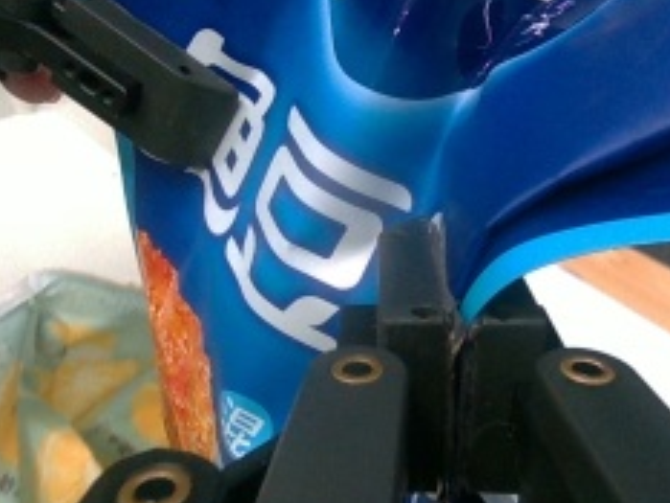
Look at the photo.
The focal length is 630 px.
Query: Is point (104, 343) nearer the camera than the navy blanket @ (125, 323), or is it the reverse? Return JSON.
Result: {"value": null}
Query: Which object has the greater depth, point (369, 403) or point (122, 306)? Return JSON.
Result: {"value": "point (122, 306)"}
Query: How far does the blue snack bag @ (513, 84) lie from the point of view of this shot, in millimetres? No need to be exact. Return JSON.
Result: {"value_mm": 87}
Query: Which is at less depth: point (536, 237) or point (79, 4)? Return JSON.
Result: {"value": "point (536, 237)"}
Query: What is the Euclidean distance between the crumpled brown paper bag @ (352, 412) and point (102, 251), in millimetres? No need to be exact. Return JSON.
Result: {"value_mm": null}
